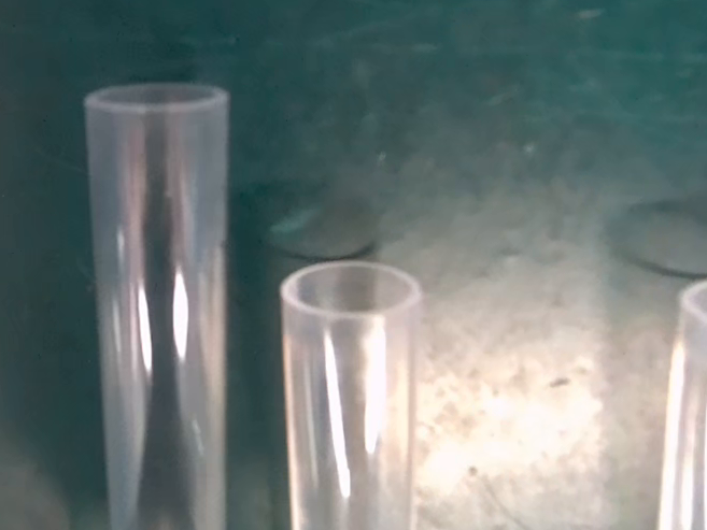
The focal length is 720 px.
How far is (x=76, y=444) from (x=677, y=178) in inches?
3.14

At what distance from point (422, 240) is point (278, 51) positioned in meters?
0.03

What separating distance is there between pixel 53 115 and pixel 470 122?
48mm

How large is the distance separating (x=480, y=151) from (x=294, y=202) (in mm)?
22

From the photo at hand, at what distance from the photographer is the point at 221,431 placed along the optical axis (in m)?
0.10

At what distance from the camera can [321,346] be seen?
93mm

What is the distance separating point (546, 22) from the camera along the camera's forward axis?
0.280ft

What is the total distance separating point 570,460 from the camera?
0.11 metres

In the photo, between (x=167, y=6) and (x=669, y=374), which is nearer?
(x=167, y=6)

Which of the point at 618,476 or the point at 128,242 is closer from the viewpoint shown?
the point at 128,242

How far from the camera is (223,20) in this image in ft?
0.26

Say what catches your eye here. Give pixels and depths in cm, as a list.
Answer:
- outermost tube (163,341): 8.8 cm

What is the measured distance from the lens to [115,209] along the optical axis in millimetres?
82

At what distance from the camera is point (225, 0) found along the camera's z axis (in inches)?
3.03

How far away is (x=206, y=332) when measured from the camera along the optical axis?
90mm

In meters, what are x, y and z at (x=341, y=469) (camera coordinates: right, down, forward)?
(-0.003, 0.024, 0.100)

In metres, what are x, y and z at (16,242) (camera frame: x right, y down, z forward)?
(-0.042, -0.002, 0.083)

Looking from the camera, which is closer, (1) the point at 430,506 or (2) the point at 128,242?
(2) the point at 128,242
